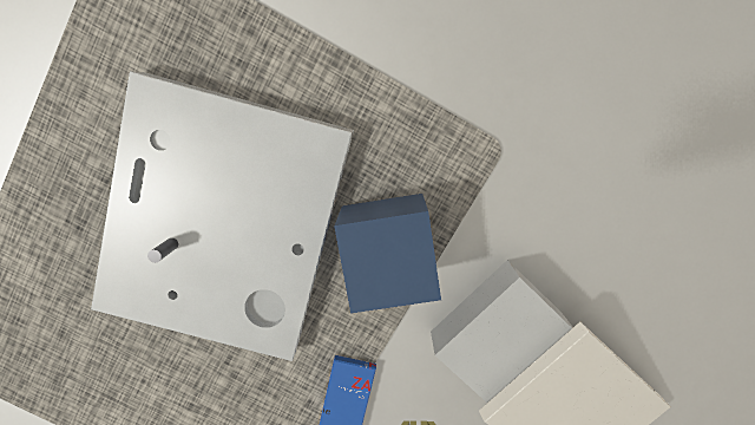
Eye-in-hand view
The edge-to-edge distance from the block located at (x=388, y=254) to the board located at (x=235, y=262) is 0.2 in.
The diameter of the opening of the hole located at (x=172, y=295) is 0.2 in.
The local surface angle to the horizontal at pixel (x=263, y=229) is 0°.
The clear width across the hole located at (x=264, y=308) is 1.0 in.
